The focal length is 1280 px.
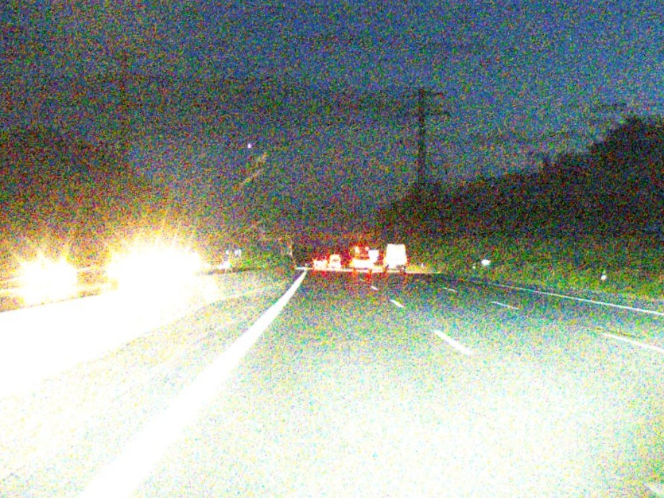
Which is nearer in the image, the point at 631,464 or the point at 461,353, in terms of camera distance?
the point at 631,464

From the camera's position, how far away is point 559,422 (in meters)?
11.9

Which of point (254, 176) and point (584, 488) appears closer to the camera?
point (584, 488)

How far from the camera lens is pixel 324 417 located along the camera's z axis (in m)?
11.9

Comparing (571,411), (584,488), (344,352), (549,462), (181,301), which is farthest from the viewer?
(181,301)

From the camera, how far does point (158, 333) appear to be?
2419cm

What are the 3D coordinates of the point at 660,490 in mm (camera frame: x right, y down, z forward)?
(2156, 1508, 8374)

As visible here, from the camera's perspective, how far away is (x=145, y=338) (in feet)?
74.4

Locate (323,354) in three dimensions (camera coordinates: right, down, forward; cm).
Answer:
(-13, 150, 1924)

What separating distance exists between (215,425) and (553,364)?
25.7 ft

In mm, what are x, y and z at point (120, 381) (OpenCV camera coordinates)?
(-2481, 1479, 15138)

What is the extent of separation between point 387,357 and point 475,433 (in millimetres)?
7933

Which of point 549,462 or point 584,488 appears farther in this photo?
point 549,462

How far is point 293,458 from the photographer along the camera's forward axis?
9.63 m

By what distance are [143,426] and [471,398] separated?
13.1 feet

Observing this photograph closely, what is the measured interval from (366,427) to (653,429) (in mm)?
2595

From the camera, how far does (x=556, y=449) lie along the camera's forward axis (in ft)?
33.3

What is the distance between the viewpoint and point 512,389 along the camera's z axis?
14595mm

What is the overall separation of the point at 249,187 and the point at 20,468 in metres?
64.8

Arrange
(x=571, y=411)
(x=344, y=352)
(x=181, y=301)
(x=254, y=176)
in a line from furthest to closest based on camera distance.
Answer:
(x=254, y=176)
(x=181, y=301)
(x=344, y=352)
(x=571, y=411)

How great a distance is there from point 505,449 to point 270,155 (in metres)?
70.0

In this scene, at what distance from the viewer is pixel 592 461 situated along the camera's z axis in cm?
956

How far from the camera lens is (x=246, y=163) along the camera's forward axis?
243ft
